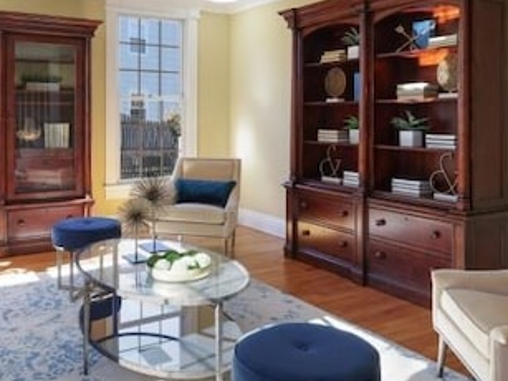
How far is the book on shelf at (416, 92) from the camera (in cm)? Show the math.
Opposite edges: (395, 92), (438, 91)
Physical span ≈ 31.0 cm
Span in pixels = √((438 − 395)² + (92 − 91)²) = 43 px
Focal length ≈ 550 px
Depth = focal length × physical span ÷ span in pixels = 550 × 31.0 ÷ 43 = 396.5 cm
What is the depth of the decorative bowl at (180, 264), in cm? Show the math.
Opposite edges: (147, 264), (212, 264)
Physical span ≈ 32.6 cm
Span in pixels = 212 − 147 = 65 px
Depth = focal length × physical span ÷ span in pixels = 550 × 32.6 ÷ 65 = 275.8 cm
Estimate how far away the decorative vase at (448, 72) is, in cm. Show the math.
Opposite edges: (448, 52), (448, 92)
Physical span ≈ 28.6 cm
Span in pixels = 92 − 52 = 40 px
Depth = focal length × physical span ÷ span in pixels = 550 × 28.6 ÷ 40 = 393.2 cm
